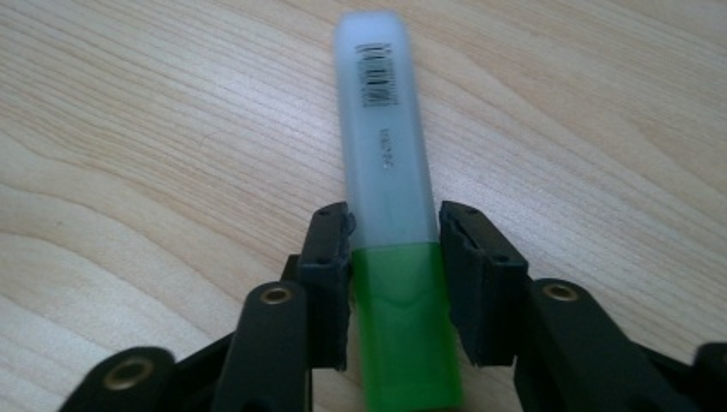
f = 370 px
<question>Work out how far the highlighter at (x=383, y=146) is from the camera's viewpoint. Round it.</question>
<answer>Looks like 9 cm.</answer>
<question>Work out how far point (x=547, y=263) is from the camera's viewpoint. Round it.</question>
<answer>Looks like 11 cm.</answer>
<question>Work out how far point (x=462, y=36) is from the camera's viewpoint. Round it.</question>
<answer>Looks like 14 cm.</answer>
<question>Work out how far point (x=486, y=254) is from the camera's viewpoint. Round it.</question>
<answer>Looks like 7 cm.</answer>
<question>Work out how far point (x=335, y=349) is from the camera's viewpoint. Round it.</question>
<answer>Looks like 7 cm.</answer>
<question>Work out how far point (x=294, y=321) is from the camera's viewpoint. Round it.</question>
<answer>Looks like 6 cm.</answer>
